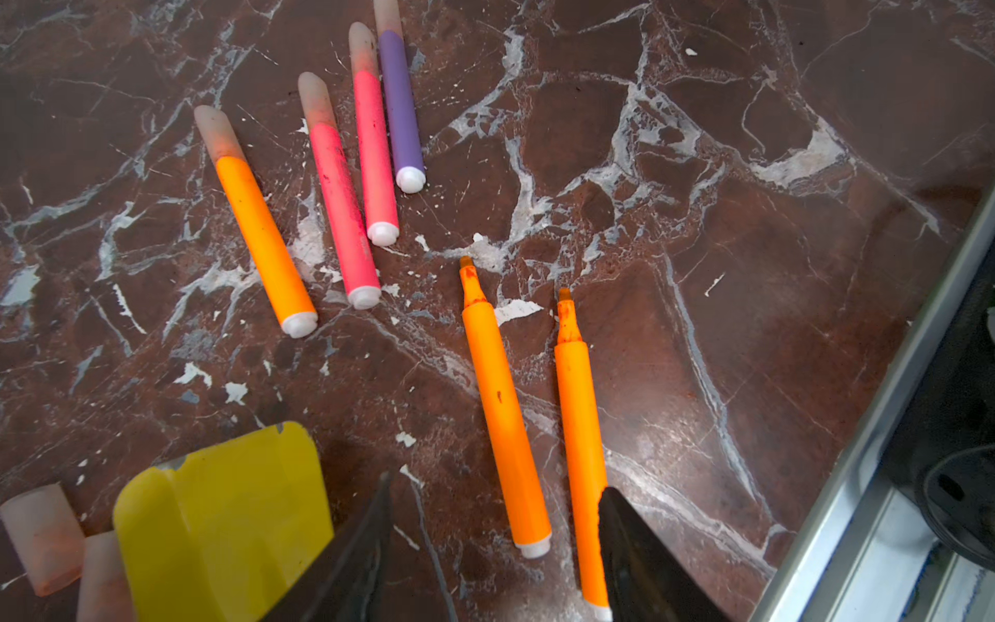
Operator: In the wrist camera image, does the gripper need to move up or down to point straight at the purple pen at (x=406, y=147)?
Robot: up
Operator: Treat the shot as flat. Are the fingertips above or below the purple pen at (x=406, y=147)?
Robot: below
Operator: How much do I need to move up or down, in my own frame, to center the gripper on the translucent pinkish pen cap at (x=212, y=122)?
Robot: 0.088 m up
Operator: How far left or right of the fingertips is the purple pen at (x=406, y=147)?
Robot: 0.045 m left
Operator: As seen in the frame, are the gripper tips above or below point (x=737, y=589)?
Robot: above
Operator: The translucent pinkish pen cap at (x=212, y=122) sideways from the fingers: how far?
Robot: 0.149 m left
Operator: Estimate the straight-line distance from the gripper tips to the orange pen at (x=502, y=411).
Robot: roughly 0.056 m
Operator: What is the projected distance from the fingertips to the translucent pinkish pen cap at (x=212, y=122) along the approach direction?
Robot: roughly 0.150 m
